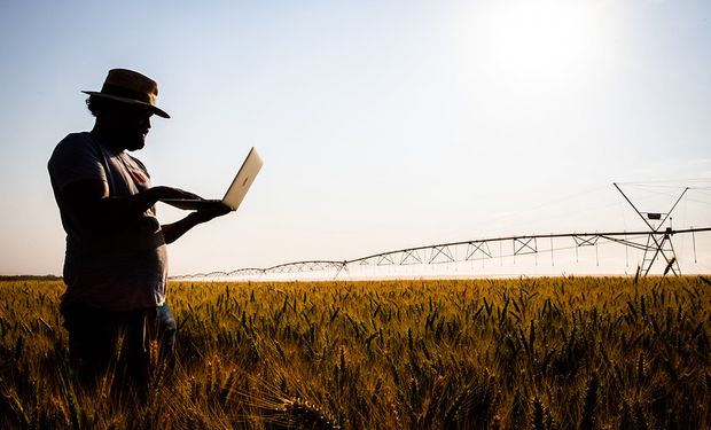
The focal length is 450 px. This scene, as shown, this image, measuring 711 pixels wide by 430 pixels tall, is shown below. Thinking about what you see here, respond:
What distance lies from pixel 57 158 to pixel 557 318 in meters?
3.45

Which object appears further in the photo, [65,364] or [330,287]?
[330,287]

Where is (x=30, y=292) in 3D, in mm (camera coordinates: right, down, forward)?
(-5755, 1380, 7891)

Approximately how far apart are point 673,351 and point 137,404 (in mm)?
2570

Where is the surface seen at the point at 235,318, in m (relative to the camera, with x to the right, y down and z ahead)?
(-0.95, 0.82, 3.54)

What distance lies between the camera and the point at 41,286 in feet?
39.0

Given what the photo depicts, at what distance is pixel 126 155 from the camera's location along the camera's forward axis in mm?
2820

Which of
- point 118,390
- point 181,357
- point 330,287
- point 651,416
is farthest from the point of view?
point 330,287

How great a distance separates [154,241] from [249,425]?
1364 mm

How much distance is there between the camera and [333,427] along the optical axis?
4.37 ft

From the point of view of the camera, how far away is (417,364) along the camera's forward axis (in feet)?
7.01

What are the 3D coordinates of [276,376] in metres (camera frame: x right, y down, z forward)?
(-0.34, 0.70, 1.94)

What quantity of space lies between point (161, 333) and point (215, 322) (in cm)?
96

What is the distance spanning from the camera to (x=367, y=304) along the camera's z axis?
4.82m

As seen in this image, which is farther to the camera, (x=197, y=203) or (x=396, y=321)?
(x=396, y=321)

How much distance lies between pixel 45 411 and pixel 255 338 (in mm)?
1300

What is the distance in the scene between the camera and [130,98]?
2537 millimetres

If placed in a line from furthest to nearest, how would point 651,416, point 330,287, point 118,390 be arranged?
point 330,287, point 118,390, point 651,416

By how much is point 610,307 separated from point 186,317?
3754mm

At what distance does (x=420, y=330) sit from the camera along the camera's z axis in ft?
10.00

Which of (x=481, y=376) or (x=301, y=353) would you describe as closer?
(x=481, y=376)

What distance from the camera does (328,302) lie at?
5141 millimetres

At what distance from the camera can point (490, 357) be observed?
2.20m
